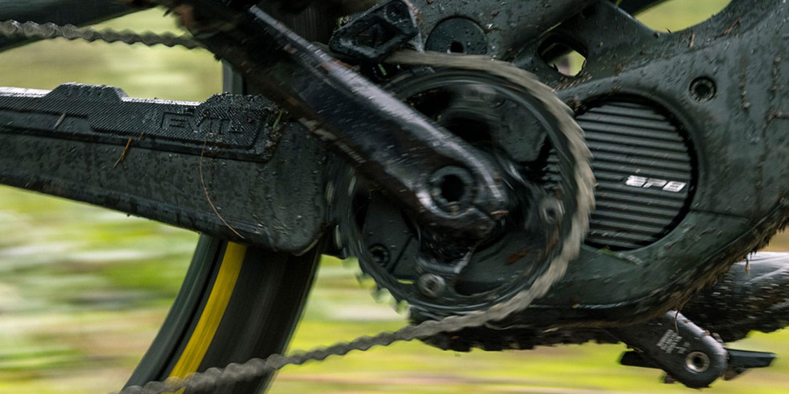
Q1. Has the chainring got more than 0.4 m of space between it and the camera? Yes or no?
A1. yes

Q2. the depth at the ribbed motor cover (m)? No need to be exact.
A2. 0.82

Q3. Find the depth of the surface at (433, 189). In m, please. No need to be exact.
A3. 0.80

